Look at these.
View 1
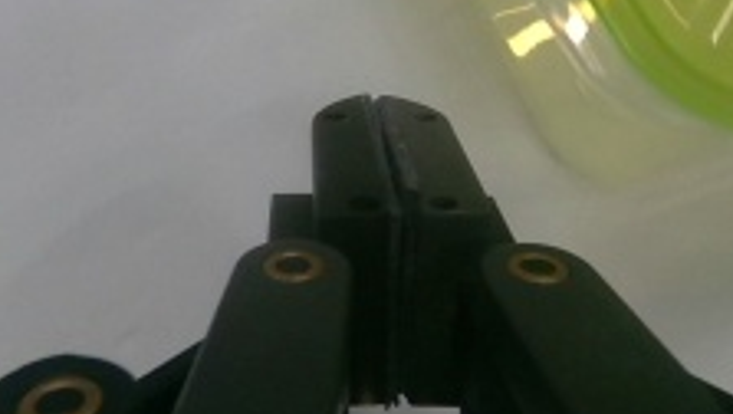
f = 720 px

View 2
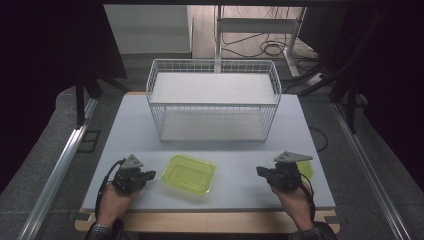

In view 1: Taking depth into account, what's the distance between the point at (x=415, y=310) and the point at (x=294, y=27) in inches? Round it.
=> ~3 inches.
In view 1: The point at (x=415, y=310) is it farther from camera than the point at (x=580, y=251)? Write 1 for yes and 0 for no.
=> 0
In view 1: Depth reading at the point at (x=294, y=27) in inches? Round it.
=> ~6 inches.
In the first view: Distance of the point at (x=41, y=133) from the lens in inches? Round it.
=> ~5 inches.
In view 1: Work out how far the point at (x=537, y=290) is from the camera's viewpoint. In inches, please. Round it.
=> ~3 inches.
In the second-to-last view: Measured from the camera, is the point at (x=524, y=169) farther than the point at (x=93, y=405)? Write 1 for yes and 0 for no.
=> 1
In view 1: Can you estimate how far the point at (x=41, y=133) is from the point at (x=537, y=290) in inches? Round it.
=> ~4 inches.
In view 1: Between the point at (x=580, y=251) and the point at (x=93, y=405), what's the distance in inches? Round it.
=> ~4 inches.
